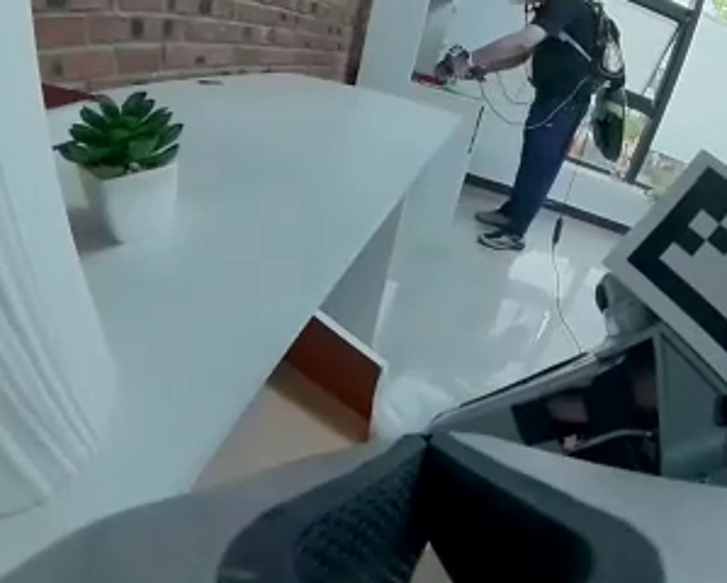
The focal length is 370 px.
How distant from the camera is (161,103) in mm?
537

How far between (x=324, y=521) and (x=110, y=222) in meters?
0.218

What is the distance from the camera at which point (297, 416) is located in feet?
1.443

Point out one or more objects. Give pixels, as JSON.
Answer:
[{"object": "person", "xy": [533, 88]}]

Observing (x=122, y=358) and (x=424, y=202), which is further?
(x=424, y=202)

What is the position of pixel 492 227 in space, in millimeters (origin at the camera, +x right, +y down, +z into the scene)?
(828, -414, 2252)

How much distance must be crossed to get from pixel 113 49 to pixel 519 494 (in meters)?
0.846

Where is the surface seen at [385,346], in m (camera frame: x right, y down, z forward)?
(0.075, 0.195, 1.305)

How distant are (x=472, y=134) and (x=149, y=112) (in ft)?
5.276

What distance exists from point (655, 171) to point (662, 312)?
3589 millimetres

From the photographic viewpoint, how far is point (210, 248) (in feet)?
0.772

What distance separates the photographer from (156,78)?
0.674 m

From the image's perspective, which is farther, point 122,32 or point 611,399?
point 122,32

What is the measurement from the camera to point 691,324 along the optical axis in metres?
0.093

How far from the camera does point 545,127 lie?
1.662m

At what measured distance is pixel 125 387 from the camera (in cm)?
14.4

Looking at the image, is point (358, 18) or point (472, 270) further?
point (472, 270)

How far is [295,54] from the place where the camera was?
112.5cm
